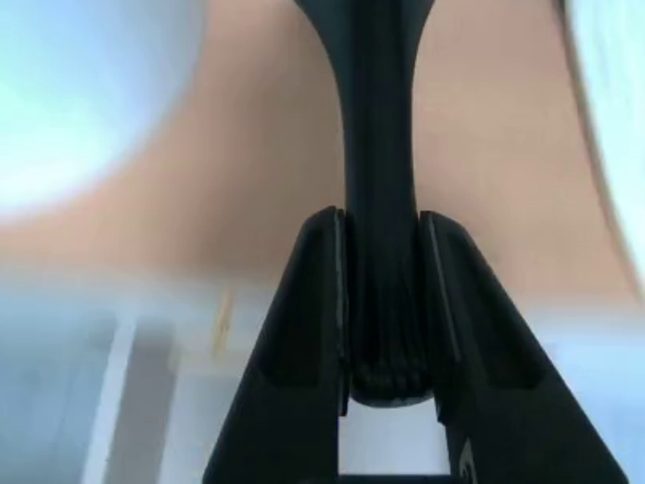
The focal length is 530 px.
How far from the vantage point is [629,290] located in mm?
223

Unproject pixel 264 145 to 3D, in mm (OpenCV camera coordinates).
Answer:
(-27, -45, 247)

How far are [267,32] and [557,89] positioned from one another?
5.93 inches

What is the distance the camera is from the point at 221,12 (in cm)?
27.9

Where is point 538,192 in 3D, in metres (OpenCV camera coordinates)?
(0.098, -0.023, 0.235)

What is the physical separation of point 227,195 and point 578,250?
0.518ft

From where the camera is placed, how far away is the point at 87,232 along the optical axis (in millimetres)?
235

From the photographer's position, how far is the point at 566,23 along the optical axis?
27.1 cm

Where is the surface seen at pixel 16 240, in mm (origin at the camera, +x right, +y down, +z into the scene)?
(-135, -1, 236)

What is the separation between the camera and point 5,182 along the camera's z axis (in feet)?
0.776

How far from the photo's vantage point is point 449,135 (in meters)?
0.248

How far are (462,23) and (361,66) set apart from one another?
17.2 centimetres

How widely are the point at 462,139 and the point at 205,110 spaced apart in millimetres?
124

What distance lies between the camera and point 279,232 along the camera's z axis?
0.230 metres

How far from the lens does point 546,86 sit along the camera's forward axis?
25.8 cm

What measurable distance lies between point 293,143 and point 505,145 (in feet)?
0.329

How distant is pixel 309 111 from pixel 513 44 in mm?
114

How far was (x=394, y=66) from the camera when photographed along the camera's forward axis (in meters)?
0.134
